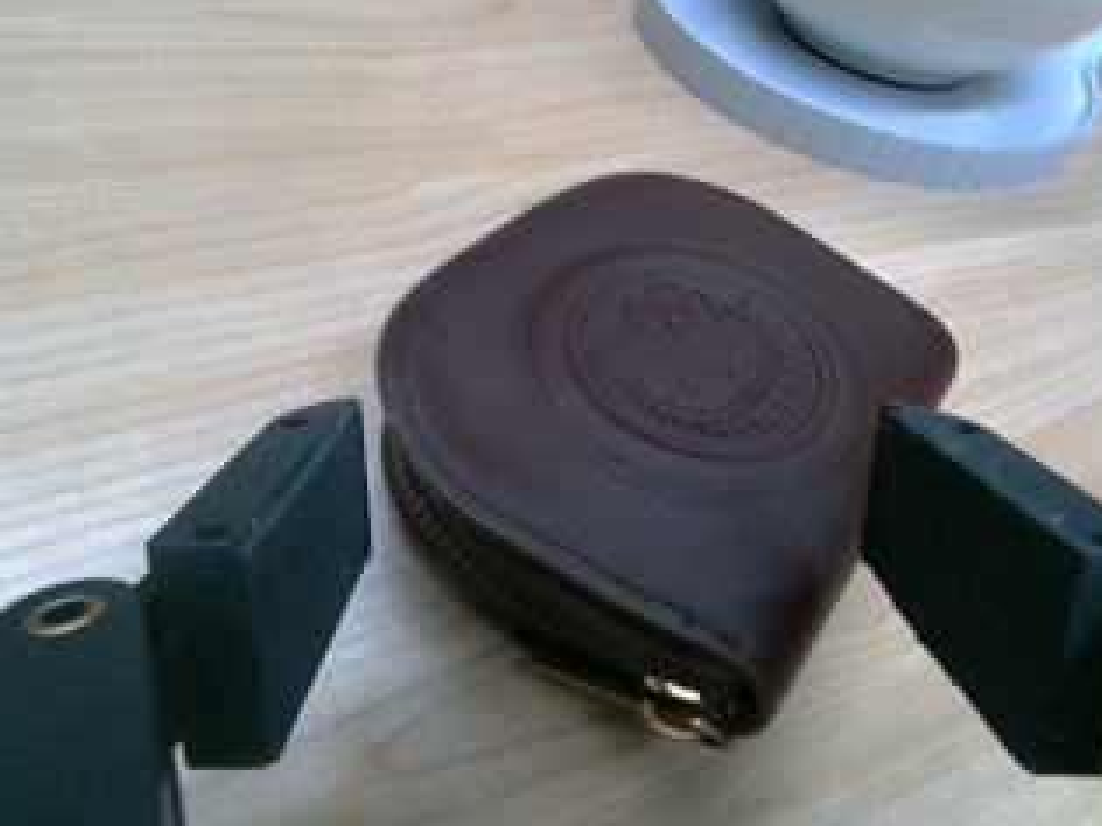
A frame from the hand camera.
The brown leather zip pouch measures 0.084 m across.
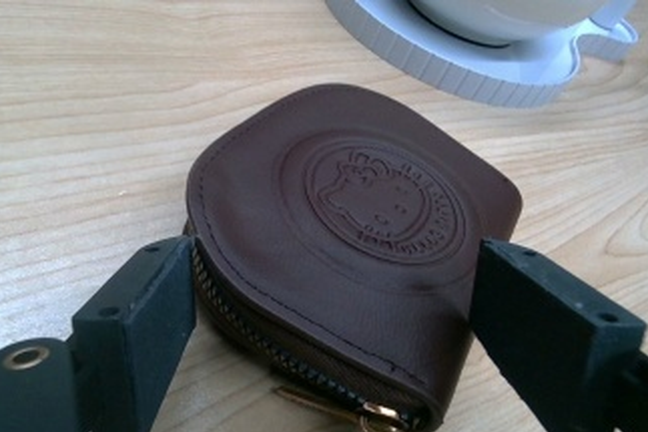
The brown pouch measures 0.078 m across.
